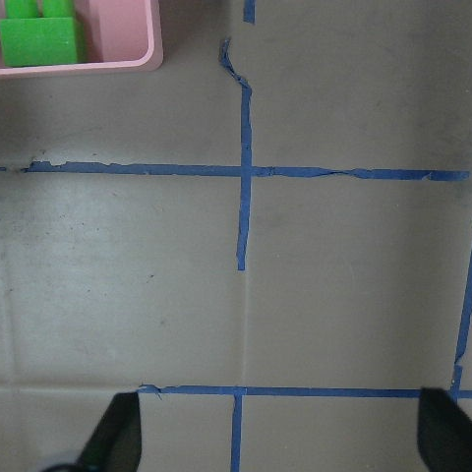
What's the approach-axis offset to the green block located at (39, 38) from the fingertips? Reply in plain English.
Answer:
About 9.6 inches, forward only.
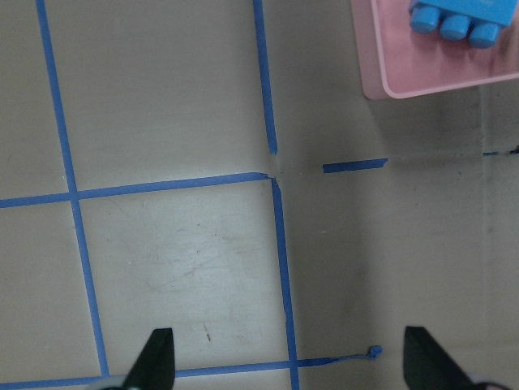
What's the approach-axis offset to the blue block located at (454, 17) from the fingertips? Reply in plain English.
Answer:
About 7.4 inches, forward only.
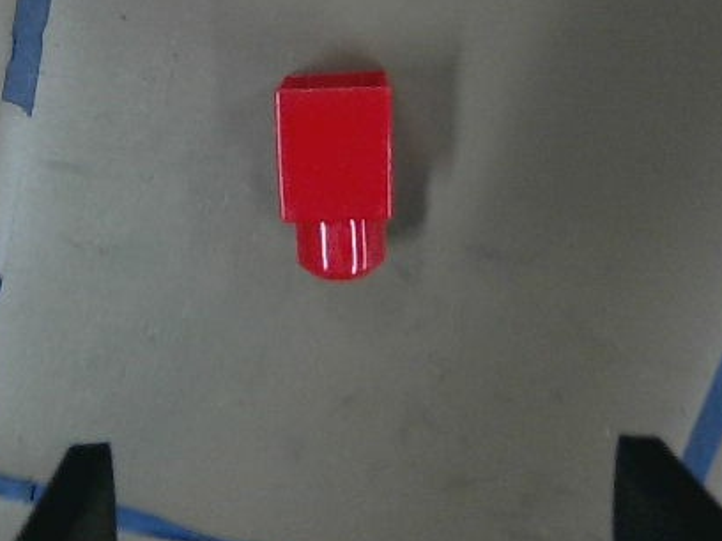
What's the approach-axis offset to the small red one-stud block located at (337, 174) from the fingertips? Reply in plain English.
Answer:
About 2.5 inches, forward only.
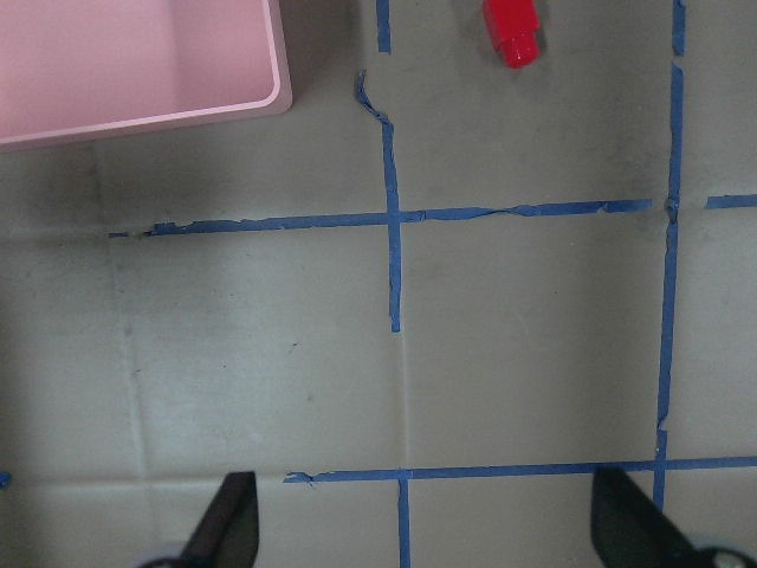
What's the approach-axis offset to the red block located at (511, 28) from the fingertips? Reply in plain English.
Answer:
About 10.8 inches, forward only.
